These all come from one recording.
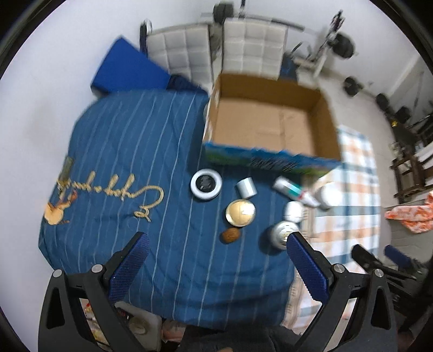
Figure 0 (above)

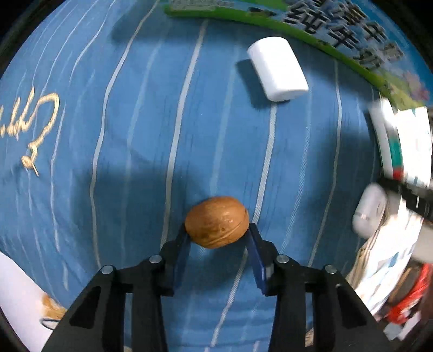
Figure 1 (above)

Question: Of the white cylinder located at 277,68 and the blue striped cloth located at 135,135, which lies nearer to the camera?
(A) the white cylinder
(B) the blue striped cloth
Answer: A

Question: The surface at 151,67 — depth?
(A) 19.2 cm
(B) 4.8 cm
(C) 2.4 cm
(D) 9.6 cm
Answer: D

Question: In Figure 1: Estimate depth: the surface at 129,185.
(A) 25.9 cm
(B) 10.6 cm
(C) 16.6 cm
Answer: B

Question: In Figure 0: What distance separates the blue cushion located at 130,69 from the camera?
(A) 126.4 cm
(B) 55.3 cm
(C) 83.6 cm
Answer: B

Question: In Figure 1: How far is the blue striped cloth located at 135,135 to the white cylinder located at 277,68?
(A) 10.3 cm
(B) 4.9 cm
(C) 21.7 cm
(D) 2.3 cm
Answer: A

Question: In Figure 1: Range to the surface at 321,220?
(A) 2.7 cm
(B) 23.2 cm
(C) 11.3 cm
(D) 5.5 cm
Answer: C

